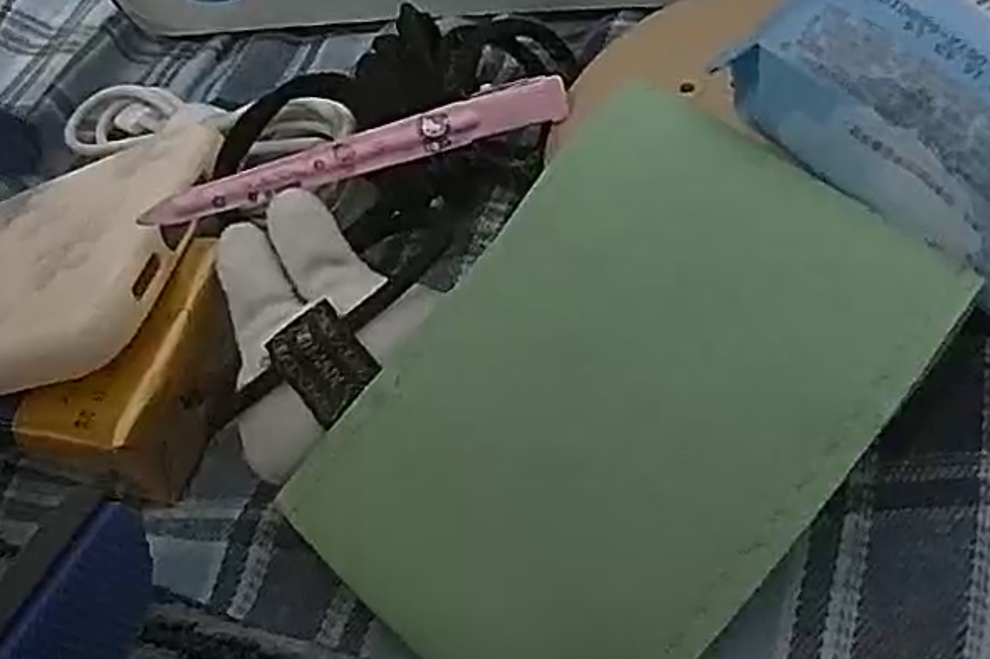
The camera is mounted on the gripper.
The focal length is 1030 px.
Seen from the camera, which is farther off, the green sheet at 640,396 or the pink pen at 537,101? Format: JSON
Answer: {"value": "pink pen"}
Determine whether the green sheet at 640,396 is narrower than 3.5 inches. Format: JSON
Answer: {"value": true}
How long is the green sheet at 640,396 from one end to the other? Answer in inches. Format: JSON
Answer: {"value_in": 3.7}
